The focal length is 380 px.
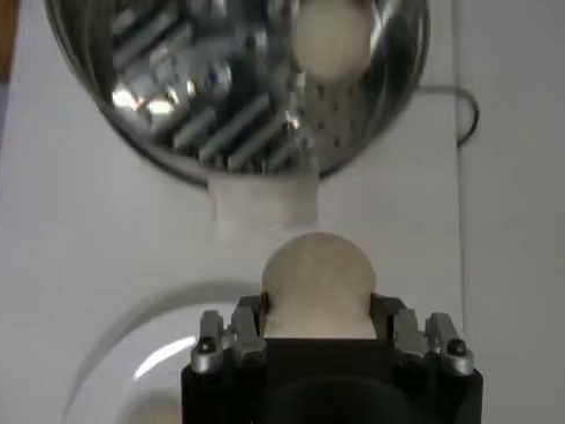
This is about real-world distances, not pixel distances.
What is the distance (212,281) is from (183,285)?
1.38 inches

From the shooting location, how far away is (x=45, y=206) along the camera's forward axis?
46.2 cm

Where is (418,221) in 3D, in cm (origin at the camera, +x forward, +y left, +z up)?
(53.6, -19.7, -1.4)

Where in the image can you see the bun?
(318, 282)

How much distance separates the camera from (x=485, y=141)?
22.42 inches

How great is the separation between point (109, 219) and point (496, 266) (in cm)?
53.8

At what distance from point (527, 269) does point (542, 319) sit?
7.8 cm

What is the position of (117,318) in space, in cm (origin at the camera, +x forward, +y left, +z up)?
(45.6, 19.5, -12.7)

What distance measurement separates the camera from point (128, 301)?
46.0 centimetres

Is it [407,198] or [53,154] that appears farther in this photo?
[407,198]

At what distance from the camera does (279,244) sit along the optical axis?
0.498 m

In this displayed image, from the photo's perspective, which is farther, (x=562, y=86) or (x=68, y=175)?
(x=562, y=86)

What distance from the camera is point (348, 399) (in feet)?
0.451

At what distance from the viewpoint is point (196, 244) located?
1.581 ft

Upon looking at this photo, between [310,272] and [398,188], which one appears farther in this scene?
[398,188]

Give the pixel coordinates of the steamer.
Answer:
(159, 80)

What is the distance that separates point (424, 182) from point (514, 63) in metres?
0.262

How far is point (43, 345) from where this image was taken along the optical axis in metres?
0.440

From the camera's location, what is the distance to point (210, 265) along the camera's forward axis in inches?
18.93
